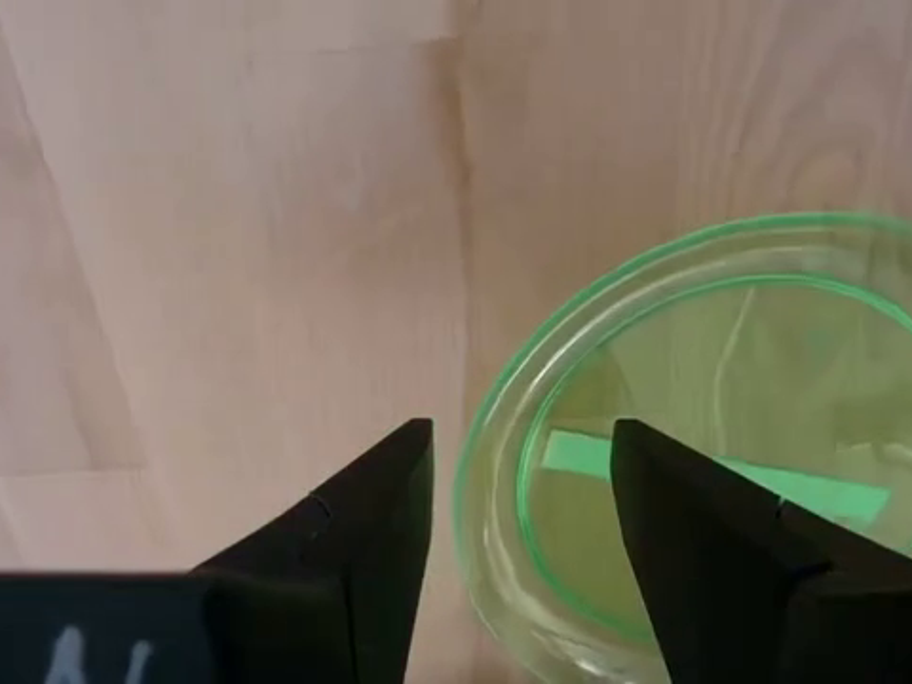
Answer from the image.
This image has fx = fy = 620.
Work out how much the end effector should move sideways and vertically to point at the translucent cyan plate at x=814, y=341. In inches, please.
right 3.0 inches, then up 0.1 inches
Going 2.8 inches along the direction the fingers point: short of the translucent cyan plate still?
no
